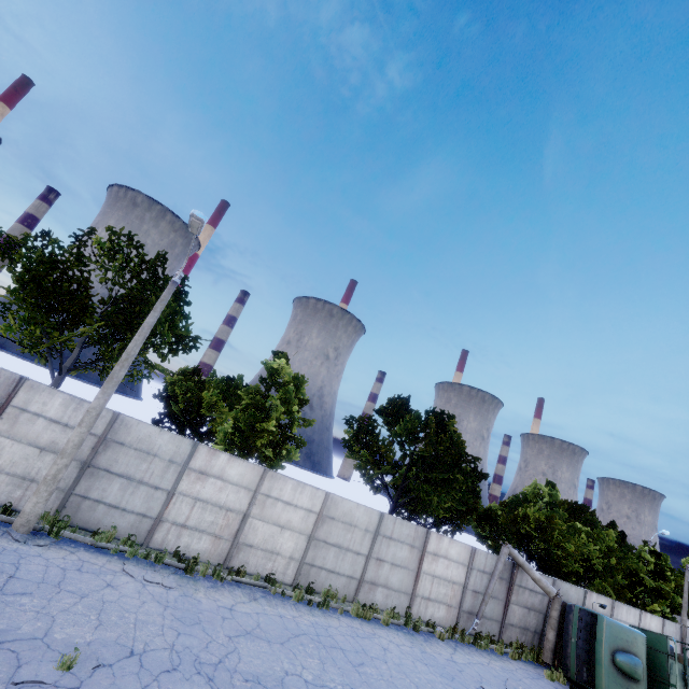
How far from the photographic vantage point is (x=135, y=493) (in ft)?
39.4

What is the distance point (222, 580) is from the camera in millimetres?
11664

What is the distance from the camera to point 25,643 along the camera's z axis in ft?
20.9

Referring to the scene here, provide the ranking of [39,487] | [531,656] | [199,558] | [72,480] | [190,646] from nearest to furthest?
1. [190,646]
2. [39,487]
3. [72,480]
4. [199,558]
5. [531,656]

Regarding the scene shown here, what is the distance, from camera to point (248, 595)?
11.5m

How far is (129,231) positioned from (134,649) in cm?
1471

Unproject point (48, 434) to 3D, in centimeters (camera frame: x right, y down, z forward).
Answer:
(-966, 294, 1127)

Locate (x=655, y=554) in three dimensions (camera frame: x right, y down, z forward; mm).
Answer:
(24568, 16648, 27250)

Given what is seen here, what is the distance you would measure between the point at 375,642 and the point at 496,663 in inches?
263

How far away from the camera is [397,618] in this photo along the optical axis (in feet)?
48.0

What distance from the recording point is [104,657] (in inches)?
268

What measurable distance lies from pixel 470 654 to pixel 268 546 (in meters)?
9.72

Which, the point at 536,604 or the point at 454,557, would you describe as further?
the point at 536,604

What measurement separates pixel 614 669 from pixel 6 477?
2406 centimetres

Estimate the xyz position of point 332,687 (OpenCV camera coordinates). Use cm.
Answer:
(-31, 865, 870)

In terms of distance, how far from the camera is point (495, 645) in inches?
640

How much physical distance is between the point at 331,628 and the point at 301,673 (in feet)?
10.7

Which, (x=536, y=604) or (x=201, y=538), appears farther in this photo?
(x=536, y=604)

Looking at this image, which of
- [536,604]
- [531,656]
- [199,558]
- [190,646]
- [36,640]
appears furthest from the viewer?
[536,604]

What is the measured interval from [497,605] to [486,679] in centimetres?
558

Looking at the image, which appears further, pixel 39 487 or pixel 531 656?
pixel 531 656

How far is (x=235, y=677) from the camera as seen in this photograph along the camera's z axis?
25.2 ft

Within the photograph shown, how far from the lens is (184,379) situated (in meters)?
17.8
